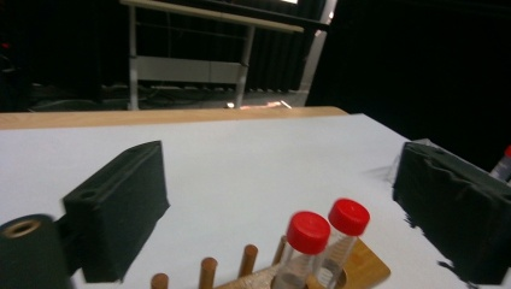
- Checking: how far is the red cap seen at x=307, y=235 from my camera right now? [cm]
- It's 12.5 cm away.
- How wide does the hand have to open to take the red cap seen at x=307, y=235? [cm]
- Probably around 1.9 cm.
